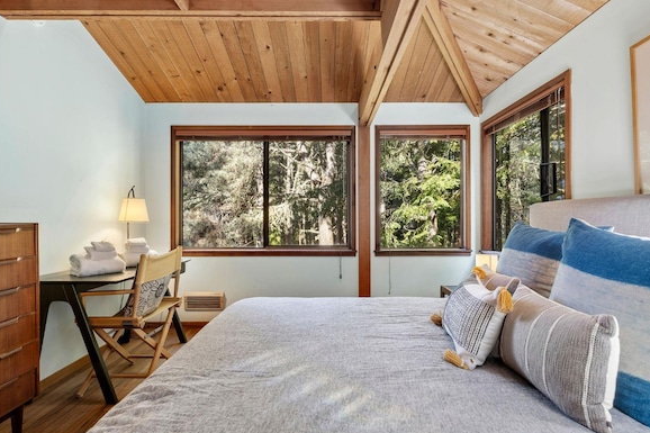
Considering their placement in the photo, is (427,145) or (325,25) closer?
(325,25)

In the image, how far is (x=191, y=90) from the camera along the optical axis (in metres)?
3.18

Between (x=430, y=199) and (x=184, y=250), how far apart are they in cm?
261

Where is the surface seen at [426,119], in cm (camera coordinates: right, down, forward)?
(106, -100, 327)

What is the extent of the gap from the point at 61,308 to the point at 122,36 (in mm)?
2168

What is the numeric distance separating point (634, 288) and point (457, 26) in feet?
7.45

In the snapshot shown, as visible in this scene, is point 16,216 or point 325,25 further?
point 325,25

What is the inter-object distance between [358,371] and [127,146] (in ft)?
10.3

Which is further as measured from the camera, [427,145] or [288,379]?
[427,145]

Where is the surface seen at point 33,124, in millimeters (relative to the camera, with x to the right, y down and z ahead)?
(-1927, -611, 2160)

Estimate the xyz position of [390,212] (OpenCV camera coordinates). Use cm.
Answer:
(70, -5, 335)

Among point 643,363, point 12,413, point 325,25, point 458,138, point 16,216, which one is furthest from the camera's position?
point 458,138

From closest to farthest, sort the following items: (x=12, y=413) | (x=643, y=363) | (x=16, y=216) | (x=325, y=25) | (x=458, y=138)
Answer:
(x=643, y=363) < (x=12, y=413) < (x=16, y=216) < (x=325, y=25) < (x=458, y=138)

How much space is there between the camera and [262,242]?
3.40m

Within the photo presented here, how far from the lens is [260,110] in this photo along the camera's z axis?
332 cm

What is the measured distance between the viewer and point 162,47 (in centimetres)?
272

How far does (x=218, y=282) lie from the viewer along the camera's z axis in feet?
10.9

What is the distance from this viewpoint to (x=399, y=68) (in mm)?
2861

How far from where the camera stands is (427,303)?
1847mm

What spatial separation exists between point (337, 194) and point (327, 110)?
2.86ft

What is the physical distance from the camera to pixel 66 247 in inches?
96.5

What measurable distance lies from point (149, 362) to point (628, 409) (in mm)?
2903

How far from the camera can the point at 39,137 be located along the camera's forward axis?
2.21 metres
